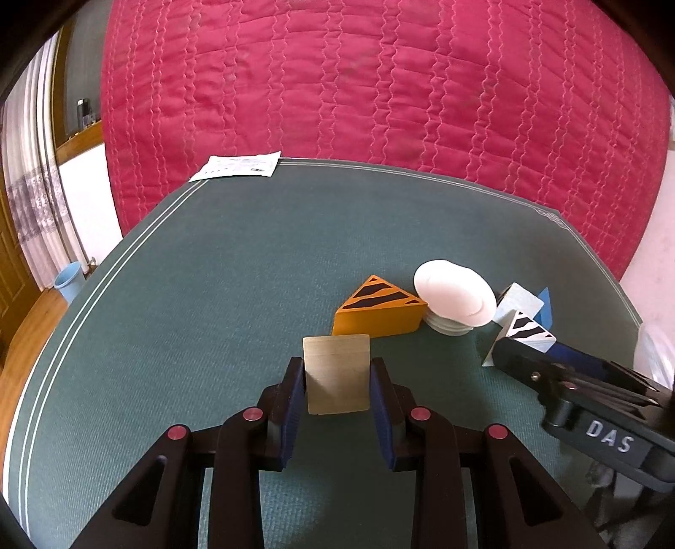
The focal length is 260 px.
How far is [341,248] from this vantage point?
9.37 inches

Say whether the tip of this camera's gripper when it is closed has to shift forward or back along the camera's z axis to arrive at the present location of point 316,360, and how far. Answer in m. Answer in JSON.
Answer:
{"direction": "back", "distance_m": 0.018}

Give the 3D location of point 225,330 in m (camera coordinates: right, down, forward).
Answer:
(-0.075, 0.023, 0.161)

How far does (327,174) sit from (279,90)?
0.215m

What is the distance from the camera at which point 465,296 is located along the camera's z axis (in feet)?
0.562

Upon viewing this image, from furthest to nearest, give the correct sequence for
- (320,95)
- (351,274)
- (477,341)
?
(320,95) → (351,274) → (477,341)

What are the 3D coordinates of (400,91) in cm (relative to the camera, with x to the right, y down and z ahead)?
(11.4, -37.2, 35.1)

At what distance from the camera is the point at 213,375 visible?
0.449 feet

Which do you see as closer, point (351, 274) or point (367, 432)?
point (367, 432)

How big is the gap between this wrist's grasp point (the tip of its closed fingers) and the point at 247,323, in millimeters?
73

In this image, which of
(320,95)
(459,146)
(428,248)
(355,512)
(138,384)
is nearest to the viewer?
(355,512)

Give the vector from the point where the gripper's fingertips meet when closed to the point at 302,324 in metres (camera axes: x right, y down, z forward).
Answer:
(-0.023, -0.016, 0.040)

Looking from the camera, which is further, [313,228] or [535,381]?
[313,228]

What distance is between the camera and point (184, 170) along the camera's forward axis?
46.8 centimetres

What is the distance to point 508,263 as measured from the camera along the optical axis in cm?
24.9

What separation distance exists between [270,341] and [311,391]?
0.188 feet

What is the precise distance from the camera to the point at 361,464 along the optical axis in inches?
4.31

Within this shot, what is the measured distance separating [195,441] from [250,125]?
20.89 inches

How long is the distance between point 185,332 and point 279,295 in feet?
0.245

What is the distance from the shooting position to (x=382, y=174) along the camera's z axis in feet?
1.302

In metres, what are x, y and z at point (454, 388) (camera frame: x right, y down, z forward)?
(0.073, 0.057, 0.143)

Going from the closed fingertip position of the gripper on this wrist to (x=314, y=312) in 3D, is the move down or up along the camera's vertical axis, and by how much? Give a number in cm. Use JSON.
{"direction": "up", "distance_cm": 2.3}

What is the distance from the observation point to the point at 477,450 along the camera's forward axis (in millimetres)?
62

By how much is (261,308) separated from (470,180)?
0.489 m

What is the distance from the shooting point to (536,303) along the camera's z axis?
14.7 centimetres

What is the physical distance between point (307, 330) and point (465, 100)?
499mm

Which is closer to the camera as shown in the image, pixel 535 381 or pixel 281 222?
pixel 535 381
